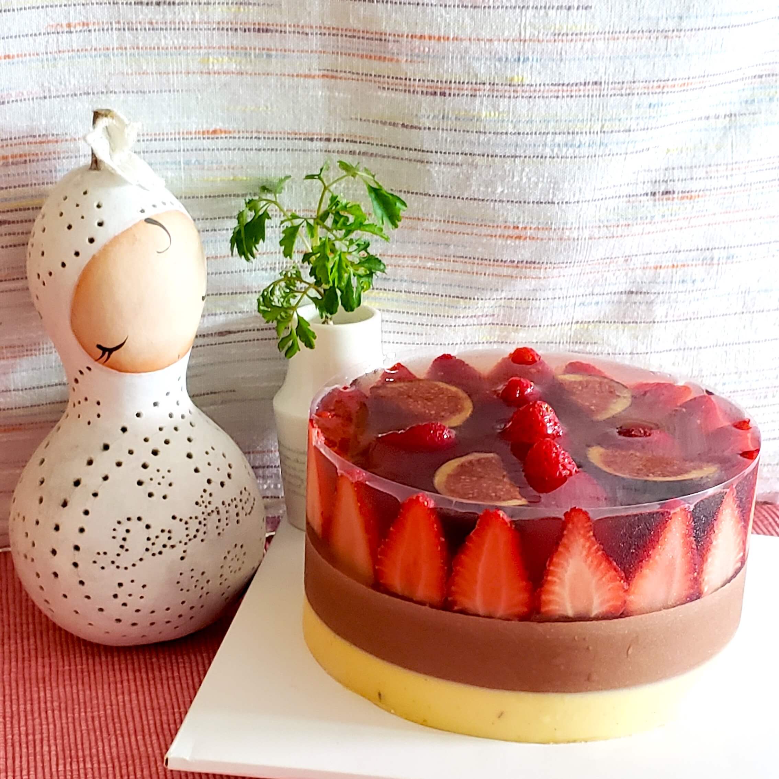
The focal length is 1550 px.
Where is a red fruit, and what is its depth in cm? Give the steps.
Pixel: (415, 554)
Opposite edges: (415, 495), (417, 602)
Apparent size = √((417 - 415)² + (602 - 495)²) = 107 px
Physical size ≈ 4.1 cm
Depth = focal length · physical size / apparent size = 1550 · 4.1 / 107 = 59.4 cm
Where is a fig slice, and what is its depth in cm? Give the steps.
Pixel: (647, 464)
Opposite edges: (588, 456), (716, 472)
Apparent size = √((716 - 588)² + (472 - 456)²) = 129 px
Physical size ≈ 5.1 cm
Depth = focal length · physical size / apparent size = 1550 · 5.1 / 129 = 61.3 cm
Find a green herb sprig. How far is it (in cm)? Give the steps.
Pixel: (320, 247)
Opposite edges: (278, 347), (367, 169)
Apparent size = √((367 - 278)² + (347 - 169)²) = 199 px
Physical size ≈ 9.0 cm
Depth = focal length · physical size / apparent size = 1550 · 9.0 / 199 = 70.1 cm
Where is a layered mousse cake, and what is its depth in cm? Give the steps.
Pixel: (525, 541)
Opposite edges: (307, 544), (746, 538)
Apparent size = √((746 - 307)² + (544 - 538)²) = 439 px
Physical size ≈ 17.2 cm
Depth = focal length · physical size / apparent size = 1550 · 17.2 / 439 = 60.7 cm
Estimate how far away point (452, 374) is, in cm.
69.1
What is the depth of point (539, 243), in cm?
74.8
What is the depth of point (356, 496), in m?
0.611
